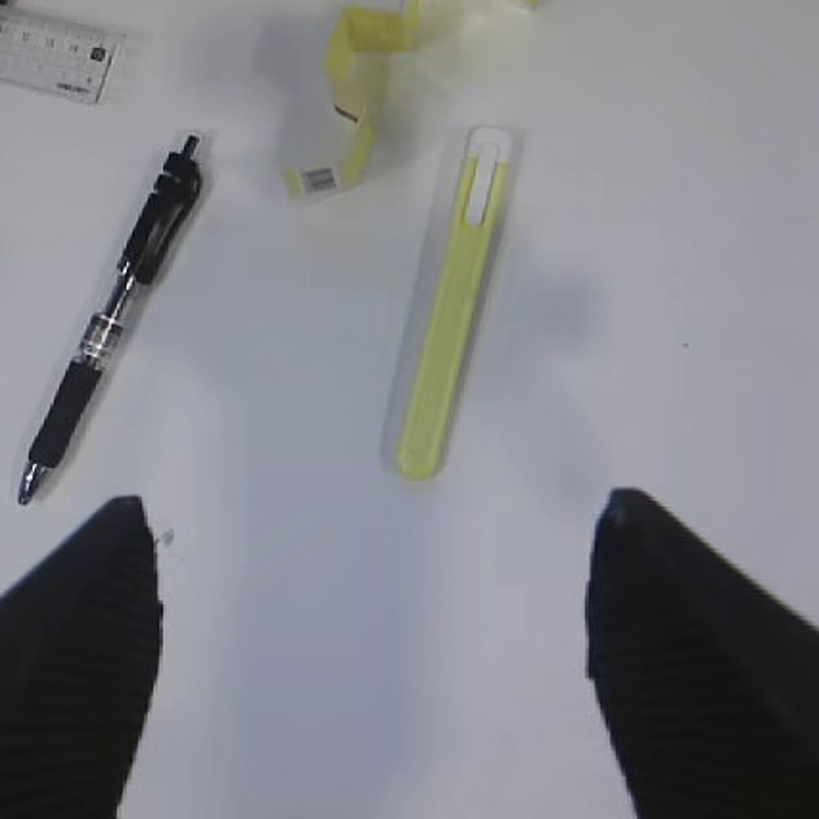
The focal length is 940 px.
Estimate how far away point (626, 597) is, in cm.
10.3
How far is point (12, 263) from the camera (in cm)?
35.9
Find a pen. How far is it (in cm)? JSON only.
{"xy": [177, 190], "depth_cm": 34.7}
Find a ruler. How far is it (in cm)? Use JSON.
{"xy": [41, 52], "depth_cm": 36.1}
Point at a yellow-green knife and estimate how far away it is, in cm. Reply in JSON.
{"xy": [484, 171], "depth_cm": 33.2}
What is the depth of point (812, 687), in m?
0.075
